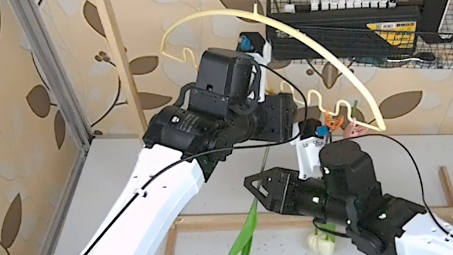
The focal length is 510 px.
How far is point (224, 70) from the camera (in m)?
0.577
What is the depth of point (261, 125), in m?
0.693
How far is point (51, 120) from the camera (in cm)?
114.8
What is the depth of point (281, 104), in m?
0.695
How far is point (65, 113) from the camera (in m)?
1.187
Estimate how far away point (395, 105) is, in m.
1.192
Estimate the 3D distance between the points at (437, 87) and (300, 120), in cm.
50.6
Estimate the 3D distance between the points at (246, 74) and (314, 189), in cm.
20.6
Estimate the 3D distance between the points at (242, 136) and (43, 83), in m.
0.679
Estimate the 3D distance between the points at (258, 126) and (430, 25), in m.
0.422
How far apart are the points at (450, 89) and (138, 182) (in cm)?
84.2
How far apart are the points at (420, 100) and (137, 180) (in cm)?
82.2
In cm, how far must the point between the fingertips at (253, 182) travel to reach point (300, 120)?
12.9
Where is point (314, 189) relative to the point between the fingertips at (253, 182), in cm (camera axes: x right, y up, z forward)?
9.6, -1.1, -9.2
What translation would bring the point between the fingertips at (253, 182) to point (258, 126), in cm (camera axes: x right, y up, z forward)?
1.8, 7.3, -14.4
